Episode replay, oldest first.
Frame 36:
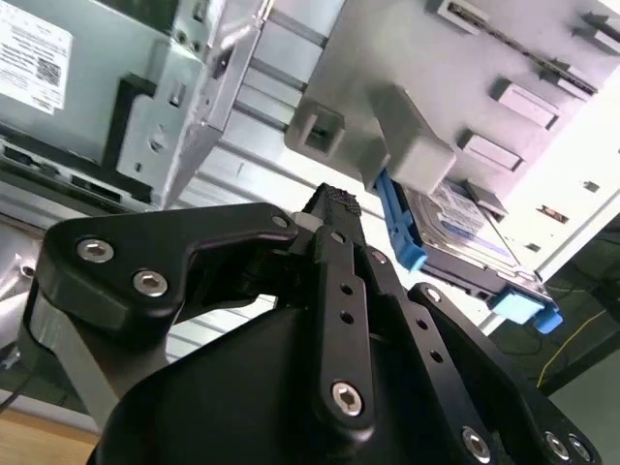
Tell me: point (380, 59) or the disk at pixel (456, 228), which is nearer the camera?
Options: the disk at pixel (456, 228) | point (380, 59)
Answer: the disk at pixel (456, 228)
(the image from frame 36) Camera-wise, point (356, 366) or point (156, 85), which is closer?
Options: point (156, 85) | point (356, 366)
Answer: point (356, 366)
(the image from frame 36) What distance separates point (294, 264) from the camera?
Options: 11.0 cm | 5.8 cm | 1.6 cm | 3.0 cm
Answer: 11.0 cm
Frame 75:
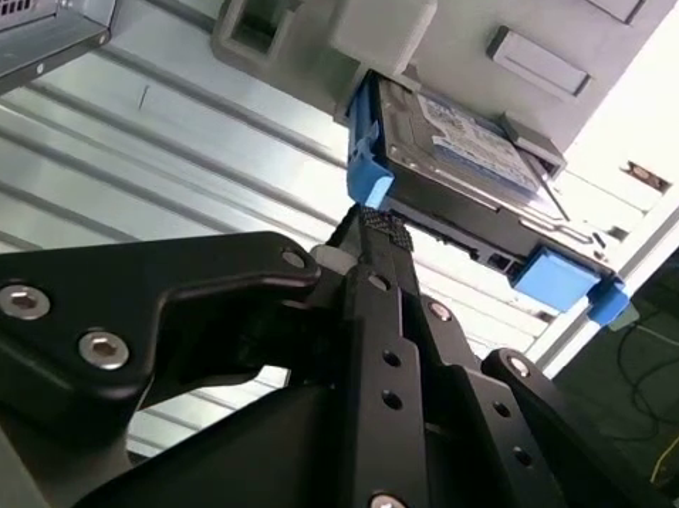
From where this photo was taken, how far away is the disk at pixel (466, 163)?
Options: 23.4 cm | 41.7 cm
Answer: 23.4 cm
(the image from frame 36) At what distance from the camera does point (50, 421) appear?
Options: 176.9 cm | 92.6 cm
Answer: 92.6 cm
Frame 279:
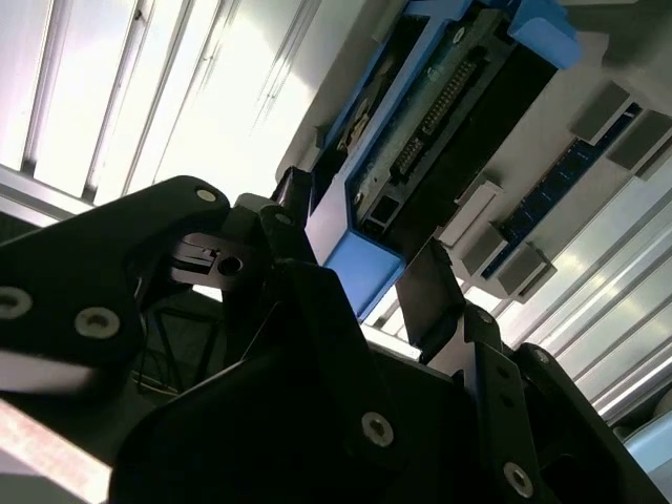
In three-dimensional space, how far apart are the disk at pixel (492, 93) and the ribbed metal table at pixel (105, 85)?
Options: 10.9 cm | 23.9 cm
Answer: 23.9 cm
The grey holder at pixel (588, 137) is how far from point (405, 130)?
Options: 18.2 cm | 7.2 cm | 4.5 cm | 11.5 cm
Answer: 18.2 cm
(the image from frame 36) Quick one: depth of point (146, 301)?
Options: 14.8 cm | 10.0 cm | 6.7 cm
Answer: 6.7 cm
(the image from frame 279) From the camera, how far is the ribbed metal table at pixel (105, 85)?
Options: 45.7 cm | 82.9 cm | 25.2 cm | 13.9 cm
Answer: 25.2 cm
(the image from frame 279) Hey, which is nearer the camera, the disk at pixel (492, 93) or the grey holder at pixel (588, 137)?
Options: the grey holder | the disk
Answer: the disk
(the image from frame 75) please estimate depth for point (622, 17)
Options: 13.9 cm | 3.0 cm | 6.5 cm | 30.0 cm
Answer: 30.0 cm
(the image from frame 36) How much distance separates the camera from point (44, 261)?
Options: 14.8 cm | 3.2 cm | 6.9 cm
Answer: 6.9 cm
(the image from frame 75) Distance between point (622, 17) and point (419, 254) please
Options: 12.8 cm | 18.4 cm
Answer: 18.4 cm
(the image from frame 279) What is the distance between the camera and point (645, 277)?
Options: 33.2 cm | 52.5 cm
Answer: 33.2 cm
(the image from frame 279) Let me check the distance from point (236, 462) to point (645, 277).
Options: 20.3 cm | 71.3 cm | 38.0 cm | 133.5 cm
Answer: 38.0 cm
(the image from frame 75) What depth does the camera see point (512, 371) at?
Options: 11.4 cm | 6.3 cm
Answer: 11.4 cm
